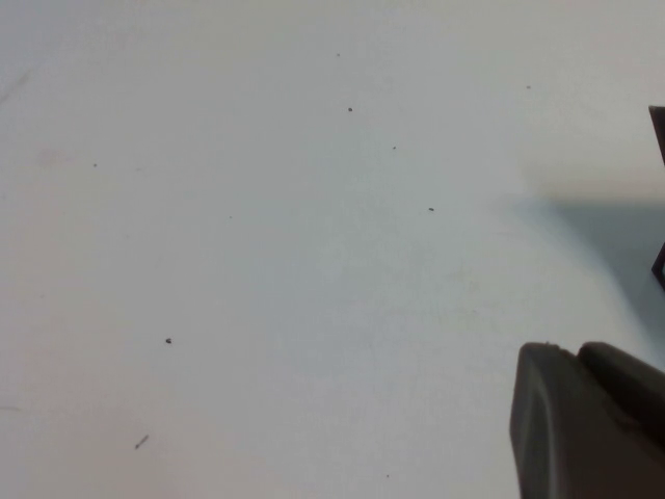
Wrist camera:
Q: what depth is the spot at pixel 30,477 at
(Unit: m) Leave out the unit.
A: 0.221
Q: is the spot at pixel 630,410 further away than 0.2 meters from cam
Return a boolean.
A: False
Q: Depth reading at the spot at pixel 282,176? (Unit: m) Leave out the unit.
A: 0.368
